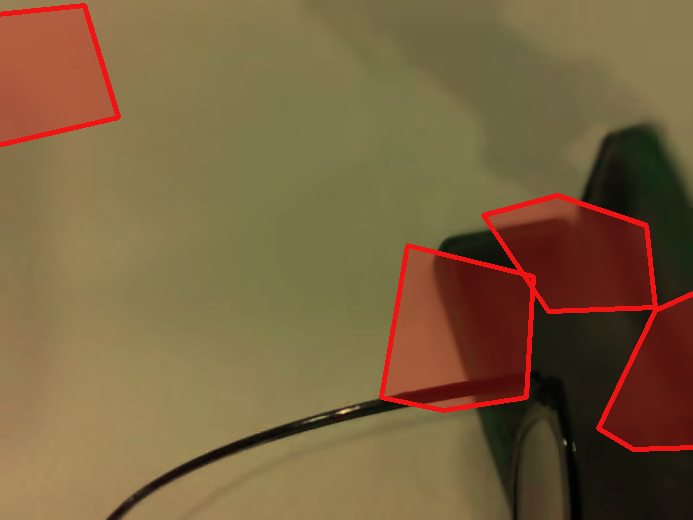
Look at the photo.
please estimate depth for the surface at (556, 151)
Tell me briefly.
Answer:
Roughly 293 millimetres.
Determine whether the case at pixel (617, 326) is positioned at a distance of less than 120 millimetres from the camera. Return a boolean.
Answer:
False
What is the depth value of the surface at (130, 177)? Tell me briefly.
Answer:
Close to 258 millimetres.
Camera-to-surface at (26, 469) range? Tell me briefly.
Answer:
I'd estimate 217 millimetres.
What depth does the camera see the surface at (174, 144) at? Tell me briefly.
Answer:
Around 267 millimetres.
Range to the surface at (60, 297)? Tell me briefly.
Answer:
I'd say 240 millimetres.
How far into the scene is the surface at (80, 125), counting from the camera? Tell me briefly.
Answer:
Roughly 266 millimetres from the viewpoint.
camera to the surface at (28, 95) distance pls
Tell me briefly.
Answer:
Looks like 270 millimetres.
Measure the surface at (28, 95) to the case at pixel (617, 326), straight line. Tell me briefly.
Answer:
Estimated: 254 millimetres.
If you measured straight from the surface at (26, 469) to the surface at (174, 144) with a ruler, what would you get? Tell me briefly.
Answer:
I get 131 millimetres.
